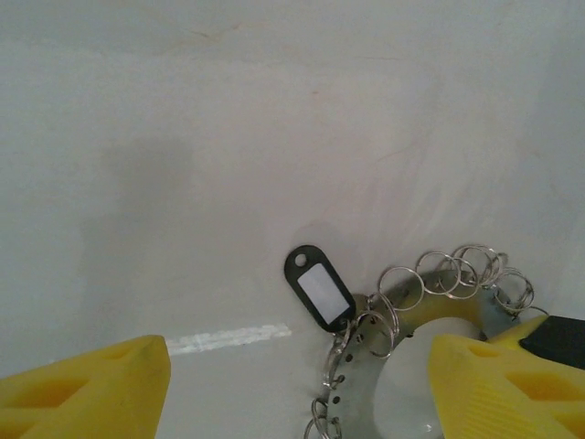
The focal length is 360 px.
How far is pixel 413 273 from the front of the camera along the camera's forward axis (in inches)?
7.65

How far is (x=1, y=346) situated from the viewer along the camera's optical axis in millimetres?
131

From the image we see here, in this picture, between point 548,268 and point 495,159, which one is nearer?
point 495,159

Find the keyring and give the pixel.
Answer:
[358, 388]

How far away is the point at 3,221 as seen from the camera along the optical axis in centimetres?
12.6

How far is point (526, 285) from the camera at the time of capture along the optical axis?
230 mm

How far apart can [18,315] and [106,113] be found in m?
0.08

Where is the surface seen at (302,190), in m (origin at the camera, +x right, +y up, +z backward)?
(0.004, 0.013, -0.165)

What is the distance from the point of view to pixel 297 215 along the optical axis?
166 mm

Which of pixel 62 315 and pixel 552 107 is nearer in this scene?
pixel 62 315

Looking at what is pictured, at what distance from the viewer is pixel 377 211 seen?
0.18 metres

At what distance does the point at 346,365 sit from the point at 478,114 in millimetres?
153

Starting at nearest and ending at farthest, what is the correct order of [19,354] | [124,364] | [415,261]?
[124,364] < [19,354] < [415,261]

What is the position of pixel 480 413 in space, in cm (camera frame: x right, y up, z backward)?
(3.7, -3.8, -6.9)

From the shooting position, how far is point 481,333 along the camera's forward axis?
217mm

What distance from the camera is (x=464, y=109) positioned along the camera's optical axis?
192 millimetres

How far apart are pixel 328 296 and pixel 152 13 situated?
14.1 centimetres

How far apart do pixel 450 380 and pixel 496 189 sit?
0.16m
